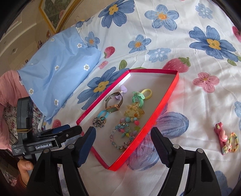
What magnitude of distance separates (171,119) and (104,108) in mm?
209

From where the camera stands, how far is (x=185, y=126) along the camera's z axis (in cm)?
13.6

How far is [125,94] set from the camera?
11.86 inches

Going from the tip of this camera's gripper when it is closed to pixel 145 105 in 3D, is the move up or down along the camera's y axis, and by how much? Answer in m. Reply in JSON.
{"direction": "up", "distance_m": 0.032}

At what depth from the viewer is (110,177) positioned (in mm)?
125

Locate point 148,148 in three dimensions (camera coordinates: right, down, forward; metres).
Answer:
(0.046, 0.079, 0.144)

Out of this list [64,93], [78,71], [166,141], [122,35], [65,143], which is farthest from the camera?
[78,71]

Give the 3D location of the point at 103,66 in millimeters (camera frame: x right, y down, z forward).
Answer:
(-122, -242, 564)

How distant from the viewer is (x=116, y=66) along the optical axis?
1.575 ft

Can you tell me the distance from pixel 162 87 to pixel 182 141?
0.162 meters

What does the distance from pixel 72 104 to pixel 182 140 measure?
19.24 inches

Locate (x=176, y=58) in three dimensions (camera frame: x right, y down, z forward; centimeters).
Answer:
(21.5, -17.8, 28.8)

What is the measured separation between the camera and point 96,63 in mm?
655

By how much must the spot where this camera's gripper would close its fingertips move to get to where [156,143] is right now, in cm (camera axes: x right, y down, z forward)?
(3.6, 0.6, -4.1)

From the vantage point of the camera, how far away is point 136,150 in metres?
0.154

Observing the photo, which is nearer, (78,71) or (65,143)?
(65,143)

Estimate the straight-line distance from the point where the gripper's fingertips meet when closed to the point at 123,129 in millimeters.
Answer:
72

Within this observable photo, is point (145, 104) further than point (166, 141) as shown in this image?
Yes

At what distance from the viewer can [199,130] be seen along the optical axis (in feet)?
0.379

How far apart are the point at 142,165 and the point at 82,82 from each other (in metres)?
0.607

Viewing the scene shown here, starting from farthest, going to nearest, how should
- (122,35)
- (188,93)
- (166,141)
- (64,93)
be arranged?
(64,93) > (122,35) > (188,93) > (166,141)

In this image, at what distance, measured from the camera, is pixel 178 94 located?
0.195m

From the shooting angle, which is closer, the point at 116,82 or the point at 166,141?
the point at 166,141

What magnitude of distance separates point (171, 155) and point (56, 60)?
902mm

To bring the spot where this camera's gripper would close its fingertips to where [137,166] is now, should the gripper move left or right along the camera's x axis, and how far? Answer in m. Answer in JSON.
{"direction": "right", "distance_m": 0.024}

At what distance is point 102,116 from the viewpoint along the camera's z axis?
0.262 metres

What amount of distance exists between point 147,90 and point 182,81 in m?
0.109
